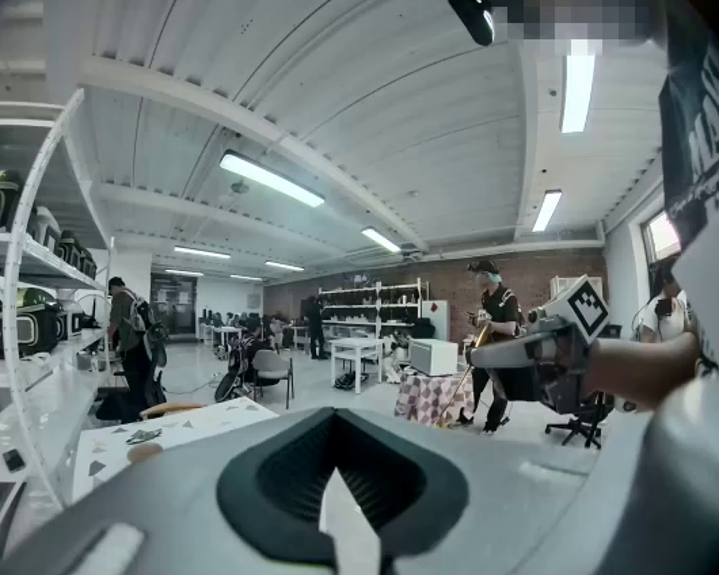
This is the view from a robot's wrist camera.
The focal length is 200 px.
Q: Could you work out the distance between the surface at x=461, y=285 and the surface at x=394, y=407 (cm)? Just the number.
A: 298.4
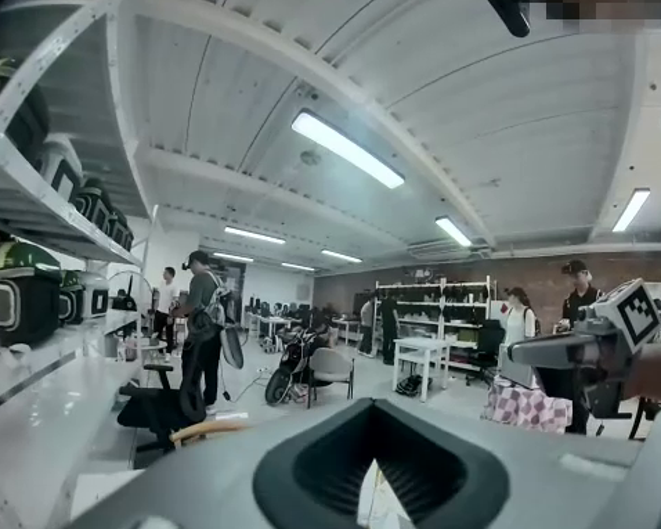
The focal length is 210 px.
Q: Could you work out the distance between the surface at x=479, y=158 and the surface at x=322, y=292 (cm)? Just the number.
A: 465.1
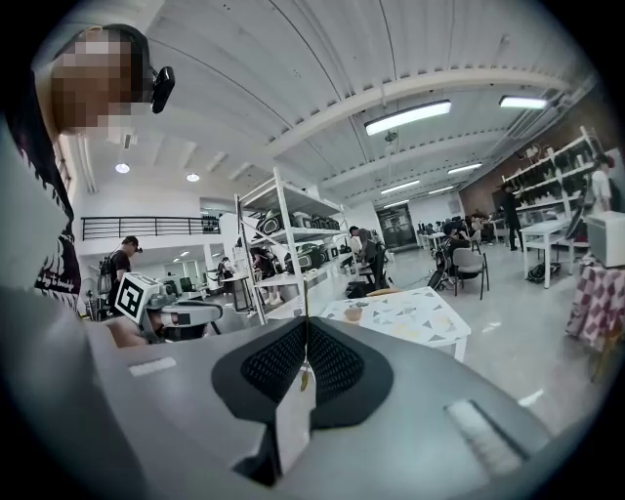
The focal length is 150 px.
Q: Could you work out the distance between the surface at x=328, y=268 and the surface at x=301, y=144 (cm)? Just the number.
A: 194.9
